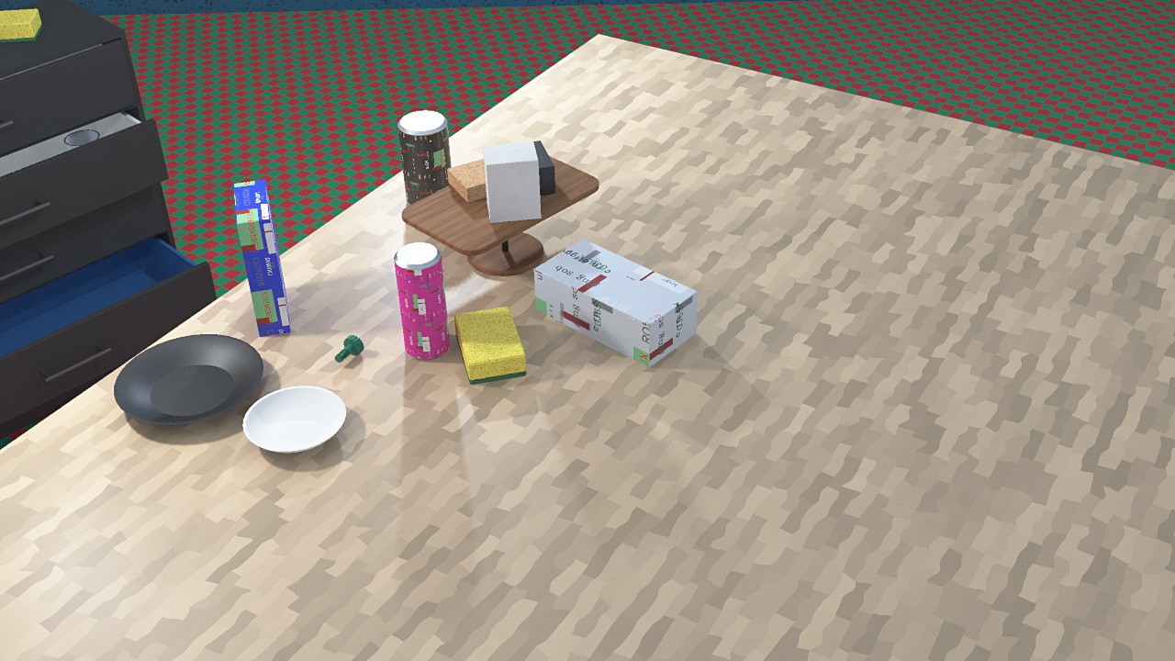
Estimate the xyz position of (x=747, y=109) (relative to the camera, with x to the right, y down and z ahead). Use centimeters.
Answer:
(24.6, -33.9, 208.0)

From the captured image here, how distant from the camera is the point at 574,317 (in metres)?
1.616

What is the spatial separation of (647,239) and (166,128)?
97.79 inches

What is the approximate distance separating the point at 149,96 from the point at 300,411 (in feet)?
9.254

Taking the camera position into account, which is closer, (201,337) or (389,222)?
(201,337)

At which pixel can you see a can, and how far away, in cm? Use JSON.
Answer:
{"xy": [424, 153], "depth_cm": 180.1}

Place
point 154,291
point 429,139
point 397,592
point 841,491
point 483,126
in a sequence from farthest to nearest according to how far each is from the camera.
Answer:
point 154,291, point 483,126, point 429,139, point 841,491, point 397,592

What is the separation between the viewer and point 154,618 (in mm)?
1271

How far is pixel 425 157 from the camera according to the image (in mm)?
1805

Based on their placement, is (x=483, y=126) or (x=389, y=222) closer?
(x=389, y=222)

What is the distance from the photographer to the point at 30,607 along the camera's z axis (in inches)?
50.61

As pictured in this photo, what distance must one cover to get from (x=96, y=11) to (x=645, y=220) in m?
3.327

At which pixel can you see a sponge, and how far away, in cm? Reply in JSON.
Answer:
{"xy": [490, 345], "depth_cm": 155.4}

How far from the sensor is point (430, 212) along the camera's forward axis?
1.683 m

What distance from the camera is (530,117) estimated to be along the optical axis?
6.809ft

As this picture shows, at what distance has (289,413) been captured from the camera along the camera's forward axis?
1.504 meters

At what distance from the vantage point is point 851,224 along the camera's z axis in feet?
5.928

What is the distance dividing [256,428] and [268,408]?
3.2 cm

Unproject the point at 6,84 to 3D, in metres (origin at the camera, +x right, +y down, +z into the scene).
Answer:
(-1.055, -0.448, 2.464)
